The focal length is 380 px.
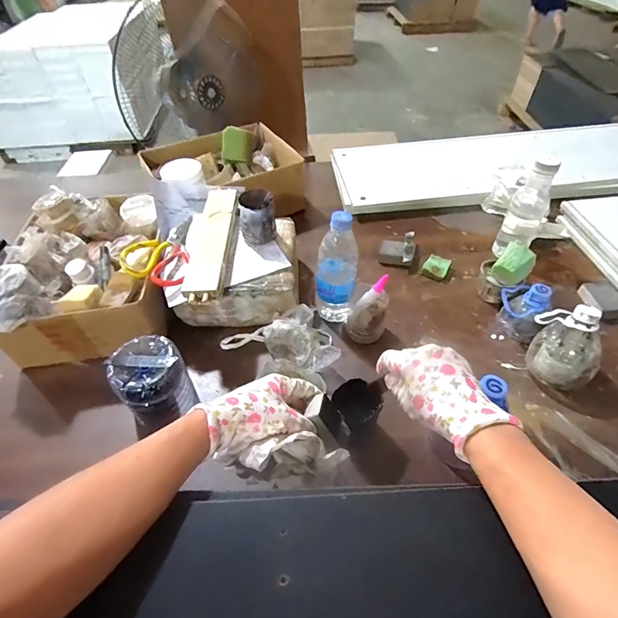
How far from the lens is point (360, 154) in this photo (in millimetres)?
1057

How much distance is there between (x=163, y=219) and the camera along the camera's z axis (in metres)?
0.726

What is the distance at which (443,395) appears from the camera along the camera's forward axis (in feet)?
1.143

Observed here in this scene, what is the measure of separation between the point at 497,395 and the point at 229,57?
3.713ft

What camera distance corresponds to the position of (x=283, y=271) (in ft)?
2.141

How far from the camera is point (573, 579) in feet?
0.811

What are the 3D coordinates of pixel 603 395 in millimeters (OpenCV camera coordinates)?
(445, 130, 580)

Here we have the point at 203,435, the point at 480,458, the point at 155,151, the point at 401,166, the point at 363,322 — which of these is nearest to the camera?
the point at 480,458

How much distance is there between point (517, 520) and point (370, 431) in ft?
0.861

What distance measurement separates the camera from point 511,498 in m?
0.288

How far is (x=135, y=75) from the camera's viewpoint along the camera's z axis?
110.3 centimetres

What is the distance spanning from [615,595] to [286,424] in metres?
0.269

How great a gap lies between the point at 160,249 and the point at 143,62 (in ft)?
2.544

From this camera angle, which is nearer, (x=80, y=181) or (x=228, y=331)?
(x=228, y=331)

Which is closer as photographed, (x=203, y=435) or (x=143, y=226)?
(x=203, y=435)

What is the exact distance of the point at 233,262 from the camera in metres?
0.667

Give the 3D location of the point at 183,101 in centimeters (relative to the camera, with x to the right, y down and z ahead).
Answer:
(-36.0, -59.3, 109.9)

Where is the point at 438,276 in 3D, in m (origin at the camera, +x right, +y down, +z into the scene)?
(0.256, -0.064, 0.757)

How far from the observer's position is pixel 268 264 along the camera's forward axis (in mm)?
672

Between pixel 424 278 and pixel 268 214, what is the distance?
0.336 metres

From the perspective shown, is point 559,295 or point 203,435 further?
point 559,295

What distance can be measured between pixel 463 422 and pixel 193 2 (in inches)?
52.33

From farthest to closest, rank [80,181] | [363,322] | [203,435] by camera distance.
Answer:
[80,181], [363,322], [203,435]
